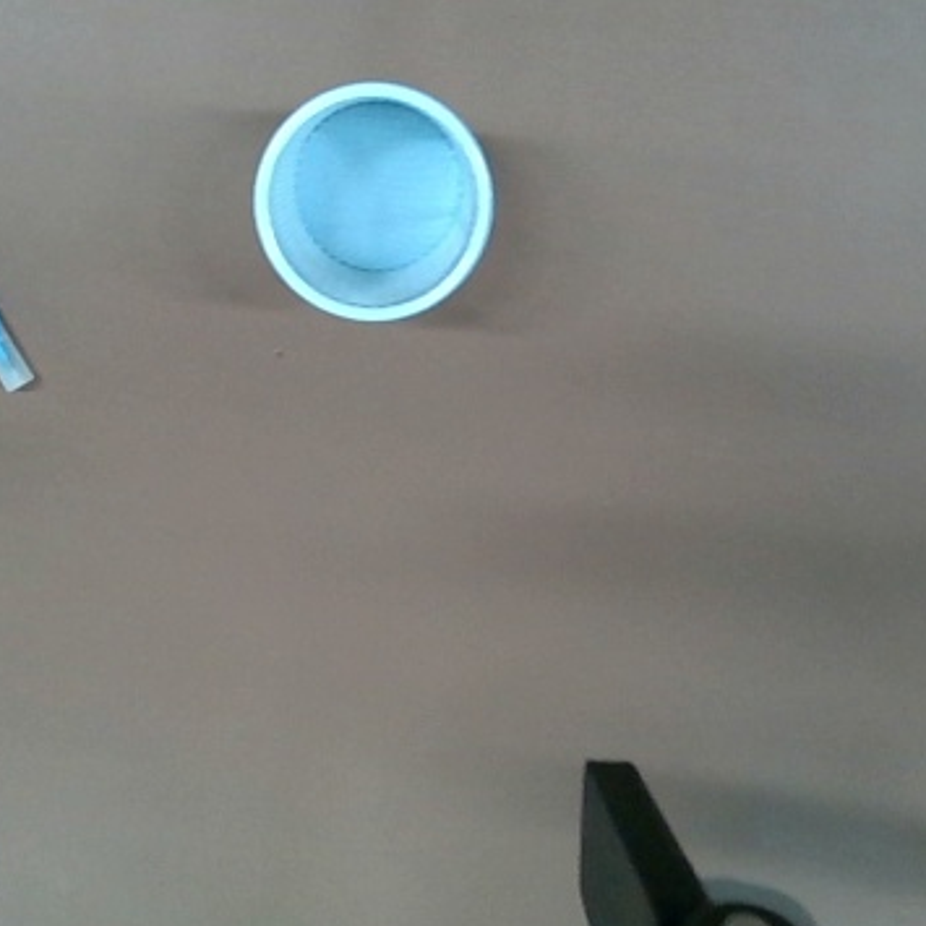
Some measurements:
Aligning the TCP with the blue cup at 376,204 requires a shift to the right.
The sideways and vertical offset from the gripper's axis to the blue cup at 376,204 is 2.0cm right and 12.4cm up.
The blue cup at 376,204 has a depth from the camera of 47.9cm.
